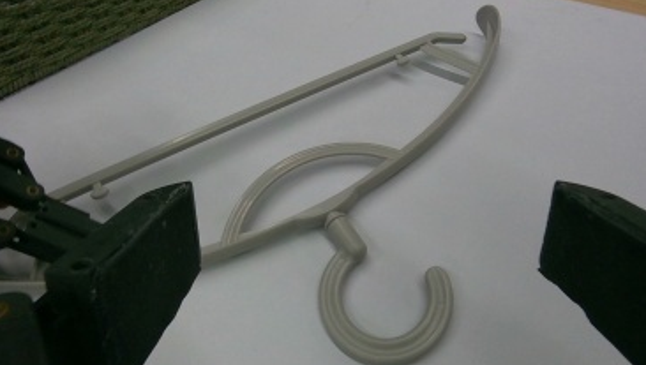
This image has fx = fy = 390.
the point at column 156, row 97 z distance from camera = 32.2 centimetres
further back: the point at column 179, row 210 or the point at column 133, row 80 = the point at column 133, row 80
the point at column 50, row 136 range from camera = 30.6 centimetres
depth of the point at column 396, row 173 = 23.8 centimetres
